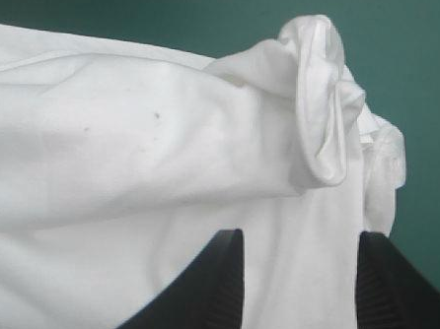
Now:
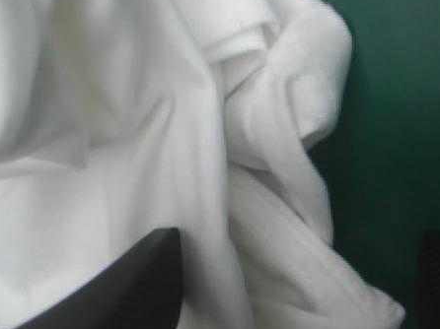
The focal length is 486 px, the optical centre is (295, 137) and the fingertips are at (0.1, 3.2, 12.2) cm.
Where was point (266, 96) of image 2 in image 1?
[379, 166]
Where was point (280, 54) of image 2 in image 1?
[384, 147]
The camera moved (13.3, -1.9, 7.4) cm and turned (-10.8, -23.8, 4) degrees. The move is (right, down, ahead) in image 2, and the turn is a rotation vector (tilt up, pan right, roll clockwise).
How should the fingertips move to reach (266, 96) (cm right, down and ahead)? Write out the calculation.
Same point in image 1: (379, 166)
Lens distortion: small
Corrected for the turn = (379, 166) rotated by (10.8, 23.8, -4) degrees = (619, 54)
Disparity in x = 619 − 266 = 353 px
Pixels from centre = 619 − 295 = 324 px
Depth = (focal length × move right − pixels from centre × move ahead) ÷ disparity = (486 × 13.3 − 324 × 7.4) ÷ 353 = (6463.8 − 2397.6) ÷ 353 = 4066.2 ÷ 353 = 11.5 cm
Right of the camera = (x − centre x) × depth ÷ focal length = (266 − 295) × 11.5 ÷ 486 = -0.7 cm
Down from the camera = (y − centre y) × depth ÷ focal length = (96 − 137) × 11.5 ÷ 486 = -1.0 cm
Offset = (right, down, depth) − fingertips = (-0.7, -1.0, 11.5) − (0.1, 3.2, 12.2) = (-0.8, -4.2, -0.7) cm
If I closed now, would that point be between the fingertips? no
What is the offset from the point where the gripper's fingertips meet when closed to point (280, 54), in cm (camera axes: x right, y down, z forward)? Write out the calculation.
Same point in image 1: (384, 147)
Lens distortion: small
Corrected for the turn = (384, 147) rotated by (10.8, 23.8, -4) degrees = (626, 30)
Disparity in x = 626 − 280 = 346 px
Pixels from centre = 626 − 295 = 331 px
Depth = (focal length × move right − pixels from centre × move ahead) ÷ disparity = (486 × 13.3 − 331 × 7.4) ÷ 346 = (6463.8 − 2449.4) ÷ 346 = 4014.4 ÷ 346 = 11.6 cm
Right of the camera = (x − centre x) × depth ÷ focal length = (280 − 295) × 11.6 ÷ 486 = -0.4 cm
Down from the camera = (y − centre y) × depth ÷ focal length = (54 − 137) × 11.6 ÷ 486 = -2.0 cm
Offset = (right, down, depth) − fingertips = (-0.4, -2.0, 11.6) − (0.1, 3.2, 12.2) = (-0.5, -5.2, -0.6) cm
If I closed now, would that point be between the fingertips? no
